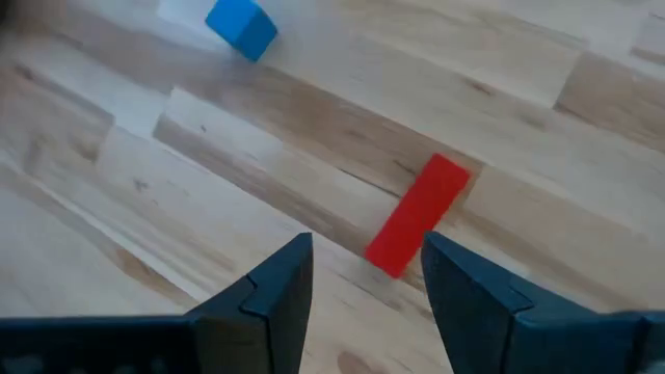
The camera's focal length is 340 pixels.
If this image had been mistakenly mirrored left-to-right, on which side of the blue block at pixel (x=239, y=21) would the red block at pixel (x=434, y=190) appear, right or left? Return JSON.

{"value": "left"}

If the camera were pointing due north, would the blue block at pixel (x=239, y=21) be west or east of the red block at pixel (x=434, y=190)? Return JSON.

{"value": "west"}

